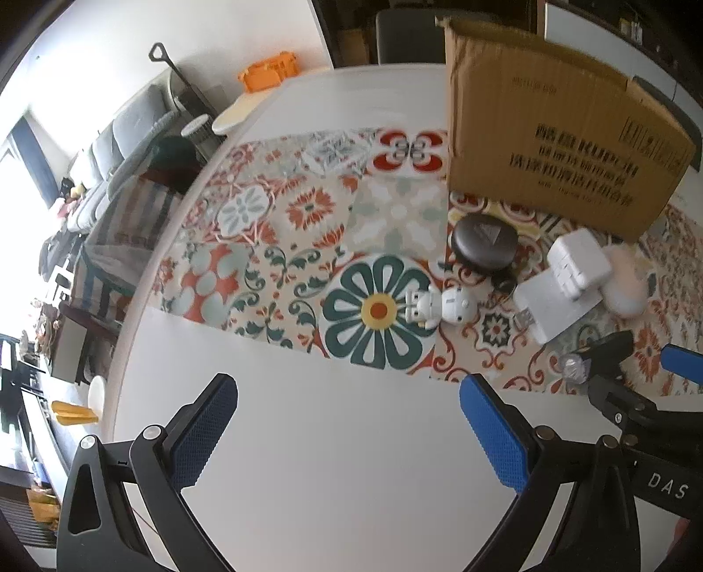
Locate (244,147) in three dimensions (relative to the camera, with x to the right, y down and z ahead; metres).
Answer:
(-0.167, -0.245, 0.363)

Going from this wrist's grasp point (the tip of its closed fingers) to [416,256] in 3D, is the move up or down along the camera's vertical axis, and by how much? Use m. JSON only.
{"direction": "up", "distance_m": 0.070}

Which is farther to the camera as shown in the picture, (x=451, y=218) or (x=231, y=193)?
(x=231, y=193)

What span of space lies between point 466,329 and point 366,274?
9.1 centimetres

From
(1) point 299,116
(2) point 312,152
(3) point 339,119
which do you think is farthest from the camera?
(1) point 299,116

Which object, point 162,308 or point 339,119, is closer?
point 162,308

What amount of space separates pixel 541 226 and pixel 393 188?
0.153 m

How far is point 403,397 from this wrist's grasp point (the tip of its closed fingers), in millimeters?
70

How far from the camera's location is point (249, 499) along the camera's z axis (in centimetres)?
16.6

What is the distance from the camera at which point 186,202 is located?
0.333 m

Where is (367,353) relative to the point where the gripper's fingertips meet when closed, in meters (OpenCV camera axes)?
(0.014, 0.005, 0.065)

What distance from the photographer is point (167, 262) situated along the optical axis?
293mm

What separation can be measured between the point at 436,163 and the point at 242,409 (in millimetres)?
307

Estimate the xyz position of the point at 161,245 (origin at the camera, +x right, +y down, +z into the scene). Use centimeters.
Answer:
(-26.3, -7.5, 30.7)

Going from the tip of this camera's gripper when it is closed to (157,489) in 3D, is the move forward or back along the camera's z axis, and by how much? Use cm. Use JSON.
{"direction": "back", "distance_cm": 9.0}

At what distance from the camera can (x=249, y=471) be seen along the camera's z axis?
17.6 centimetres

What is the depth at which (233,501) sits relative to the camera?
16.6 centimetres

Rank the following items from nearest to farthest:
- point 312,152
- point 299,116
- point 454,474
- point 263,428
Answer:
point 454,474
point 263,428
point 312,152
point 299,116

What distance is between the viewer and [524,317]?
162 millimetres

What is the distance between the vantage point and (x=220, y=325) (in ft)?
0.770

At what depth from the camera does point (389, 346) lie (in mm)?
194

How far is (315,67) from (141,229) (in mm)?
1379

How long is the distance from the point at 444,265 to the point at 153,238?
18.07 inches

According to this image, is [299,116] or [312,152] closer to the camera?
[312,152]

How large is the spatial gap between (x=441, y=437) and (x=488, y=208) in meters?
0.202

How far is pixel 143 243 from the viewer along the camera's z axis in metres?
0.357

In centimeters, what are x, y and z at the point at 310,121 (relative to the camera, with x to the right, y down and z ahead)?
(-5.9, -27.5, 35.0)
